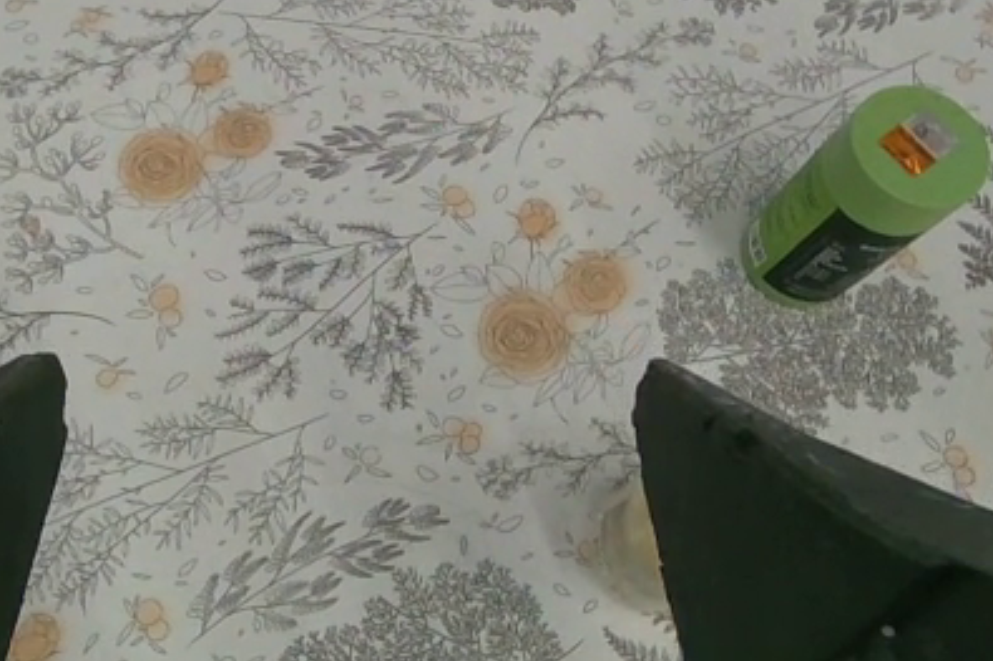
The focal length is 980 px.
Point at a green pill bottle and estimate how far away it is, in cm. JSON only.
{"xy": [908, 157], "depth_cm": 34.3}
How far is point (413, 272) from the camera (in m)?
0.438
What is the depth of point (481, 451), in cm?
40.8
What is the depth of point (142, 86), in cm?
47.4
